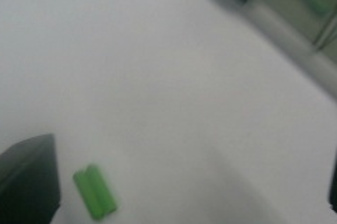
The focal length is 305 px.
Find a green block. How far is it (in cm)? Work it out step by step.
Location: (91, 195)
Edges: (83, 168), (106, 215)
Apparent size = √((106 − 83)² + (215 − 168)²) = 52 px
Real size ≈ 2.6 cm
Depth = focal length × real size ÷ apparent size = 305 × 2.6 ÷ 52 = 15.2 cm
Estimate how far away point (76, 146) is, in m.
0.159
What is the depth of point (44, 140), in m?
0.085
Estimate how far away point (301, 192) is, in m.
0.144
